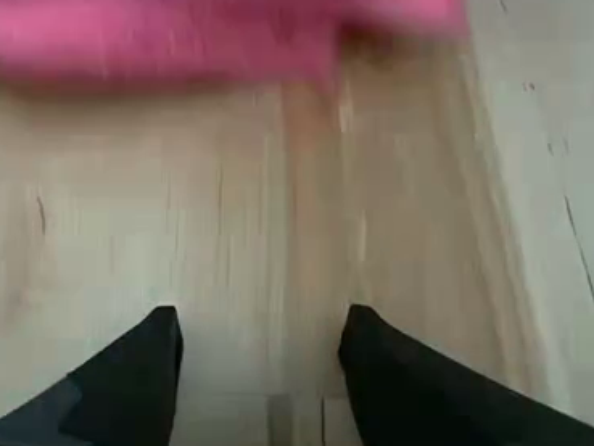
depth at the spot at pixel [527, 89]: 14.3 cm
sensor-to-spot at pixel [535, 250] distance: 12.2 cm
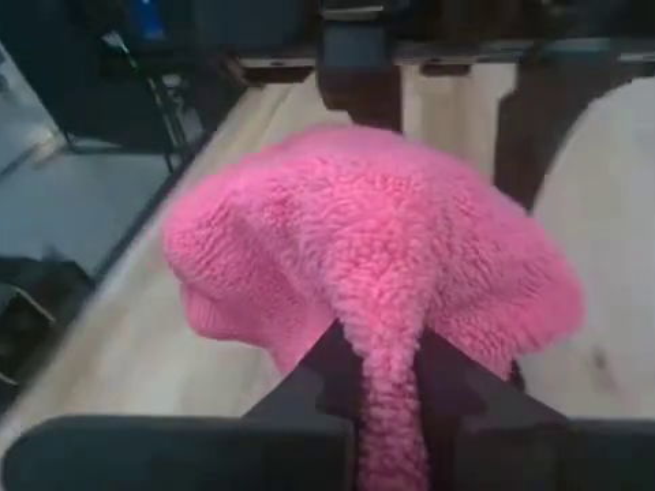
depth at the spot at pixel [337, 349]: 8.0 cm
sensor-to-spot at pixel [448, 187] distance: 10.1 cm
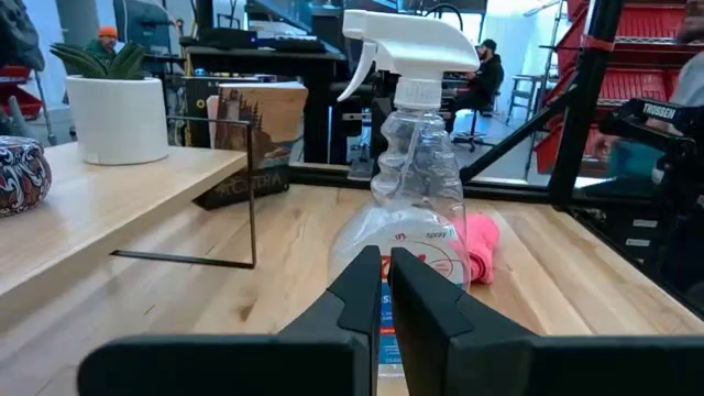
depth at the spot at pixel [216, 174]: 34.0 cm
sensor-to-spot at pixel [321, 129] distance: 113.1 cm
